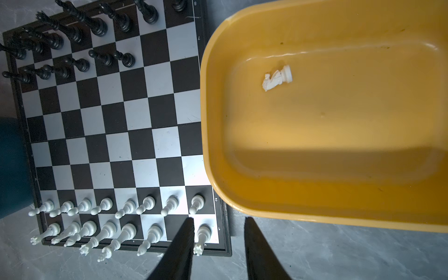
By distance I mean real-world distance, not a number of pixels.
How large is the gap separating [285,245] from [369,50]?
0.229 metres

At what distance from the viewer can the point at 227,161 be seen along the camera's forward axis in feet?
0.628

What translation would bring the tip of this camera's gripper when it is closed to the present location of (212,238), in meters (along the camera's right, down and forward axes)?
(-0.007, 0.071, 0.104)

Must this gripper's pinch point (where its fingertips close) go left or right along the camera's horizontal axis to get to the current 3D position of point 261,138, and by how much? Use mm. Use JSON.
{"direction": "right", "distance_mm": 52}

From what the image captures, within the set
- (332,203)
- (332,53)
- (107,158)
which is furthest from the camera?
(107,158)

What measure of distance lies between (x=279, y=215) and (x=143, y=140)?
0.175 metres

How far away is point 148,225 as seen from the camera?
21.5 cm

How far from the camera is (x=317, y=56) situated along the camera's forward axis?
171 millimetres

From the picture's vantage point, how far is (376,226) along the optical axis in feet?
0.392

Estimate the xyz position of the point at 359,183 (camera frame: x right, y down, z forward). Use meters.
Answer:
(0.152, 0.048, 0.170)

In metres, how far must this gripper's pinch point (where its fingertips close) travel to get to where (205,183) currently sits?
0.100

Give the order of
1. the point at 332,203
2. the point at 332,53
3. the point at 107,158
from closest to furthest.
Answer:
the point at 332,203 → the point at 332,53 → the point at 107,158

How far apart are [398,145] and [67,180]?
1.399 feet

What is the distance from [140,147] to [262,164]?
0.159 m

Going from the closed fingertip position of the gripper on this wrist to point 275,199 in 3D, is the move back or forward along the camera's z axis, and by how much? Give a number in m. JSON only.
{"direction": "forward", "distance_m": 0.057}

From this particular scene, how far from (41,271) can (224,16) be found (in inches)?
20.57

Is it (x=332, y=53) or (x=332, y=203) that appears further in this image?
(x=332, y=53)

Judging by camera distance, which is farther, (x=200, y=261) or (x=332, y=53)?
(x=200, y=261)

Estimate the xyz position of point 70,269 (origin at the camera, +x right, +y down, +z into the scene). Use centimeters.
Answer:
(-26.6, 22.5, 28.2)

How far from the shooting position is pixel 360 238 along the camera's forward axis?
0.601 ft

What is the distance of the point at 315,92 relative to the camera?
17.5 cm

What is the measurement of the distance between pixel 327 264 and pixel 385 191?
0.109 metres

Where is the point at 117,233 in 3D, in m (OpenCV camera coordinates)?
(-0.147, 0.131, 0.227)

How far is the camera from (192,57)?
0.183 metres

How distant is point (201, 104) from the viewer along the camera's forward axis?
0.138m

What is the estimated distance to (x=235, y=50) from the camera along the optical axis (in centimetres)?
16.5

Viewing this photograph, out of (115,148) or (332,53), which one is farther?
(115,148)
